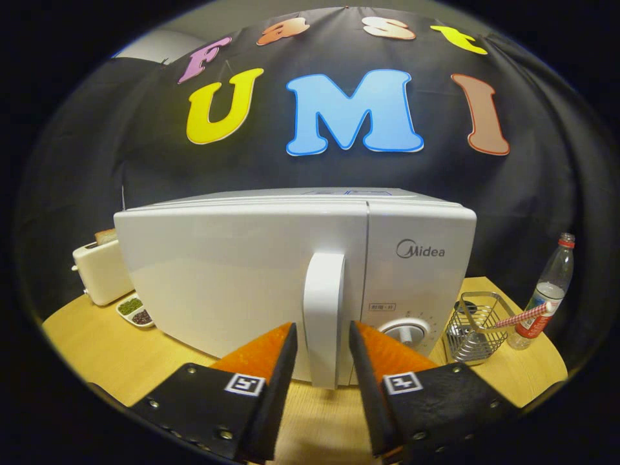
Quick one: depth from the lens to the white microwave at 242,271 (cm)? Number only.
14.8

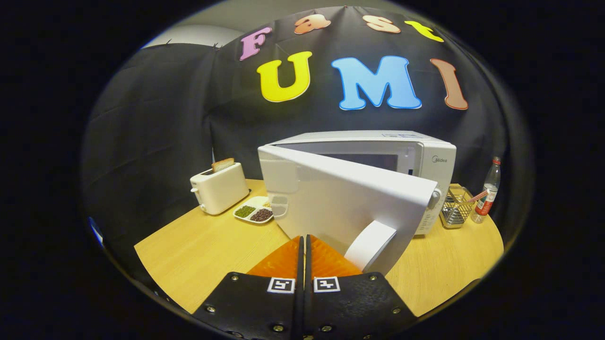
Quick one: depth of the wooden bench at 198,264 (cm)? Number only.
23.9

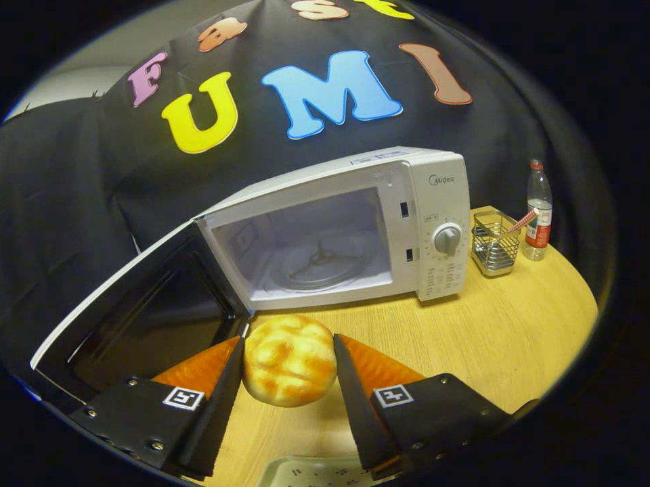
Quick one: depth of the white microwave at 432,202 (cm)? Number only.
23.6

